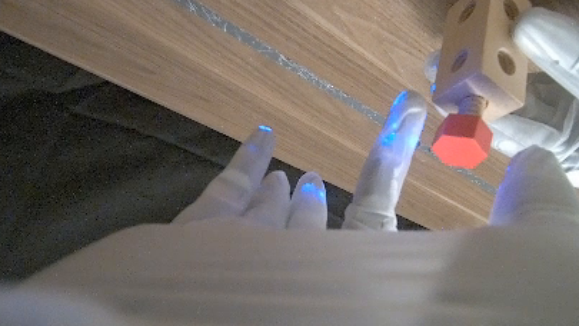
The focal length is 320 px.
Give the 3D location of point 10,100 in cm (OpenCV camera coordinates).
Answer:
(-37.8, -7.5, 49.7)

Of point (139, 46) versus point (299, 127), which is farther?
point (299, 127)

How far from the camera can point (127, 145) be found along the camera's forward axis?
21.34 inches

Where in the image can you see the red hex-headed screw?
[463, 137]

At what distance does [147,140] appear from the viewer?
21.87 inches

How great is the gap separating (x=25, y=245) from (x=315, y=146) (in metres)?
0.427

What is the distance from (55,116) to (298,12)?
40.1 centimetres

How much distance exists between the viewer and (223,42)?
388 mm

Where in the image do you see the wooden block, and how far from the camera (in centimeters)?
(482, 29), 14.0 centimeters

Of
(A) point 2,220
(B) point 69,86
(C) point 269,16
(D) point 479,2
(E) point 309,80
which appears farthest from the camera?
(B) point 69,86

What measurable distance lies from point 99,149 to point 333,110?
360 mm

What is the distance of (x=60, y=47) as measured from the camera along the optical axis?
1.625 feet

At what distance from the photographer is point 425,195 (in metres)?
0.624

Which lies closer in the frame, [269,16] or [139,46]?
[269,16]

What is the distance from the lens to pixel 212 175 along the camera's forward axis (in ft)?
1.940

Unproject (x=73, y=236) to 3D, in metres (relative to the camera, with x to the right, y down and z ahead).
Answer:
(-0.303, 0.100, 0.485)

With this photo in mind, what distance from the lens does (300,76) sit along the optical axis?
0.401m

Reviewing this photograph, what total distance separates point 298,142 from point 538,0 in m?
0.374

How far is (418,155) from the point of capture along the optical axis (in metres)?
0.489
